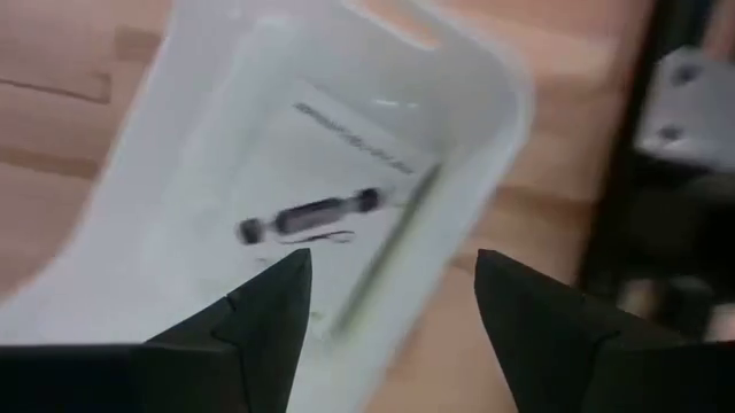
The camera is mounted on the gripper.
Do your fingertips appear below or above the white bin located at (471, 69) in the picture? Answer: below
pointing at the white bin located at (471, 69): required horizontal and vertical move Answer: 0.046 metres right / 0.055 metres up
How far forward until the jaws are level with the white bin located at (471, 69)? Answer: 0.120 metres
